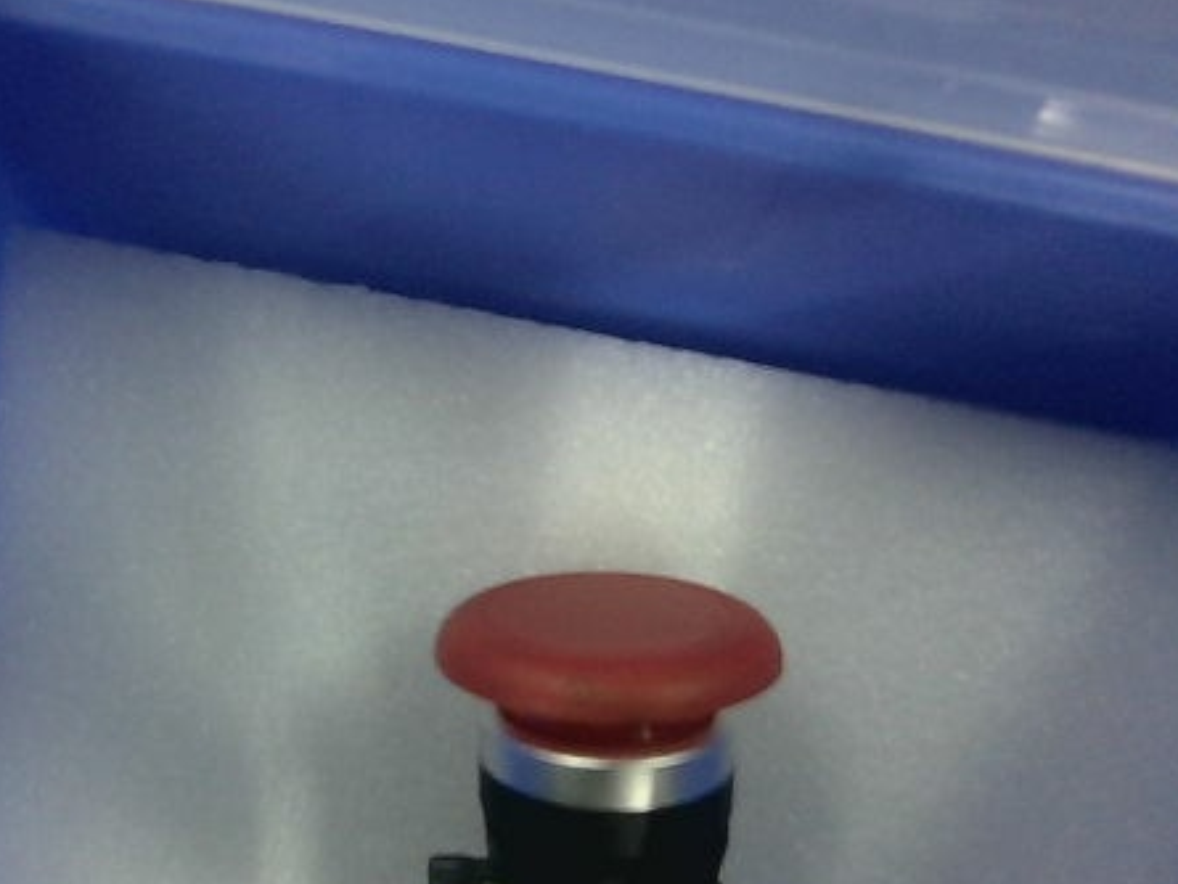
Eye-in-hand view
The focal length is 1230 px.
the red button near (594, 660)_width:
3.8 cm
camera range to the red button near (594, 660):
12.9 cm
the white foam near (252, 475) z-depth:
16.0 cm
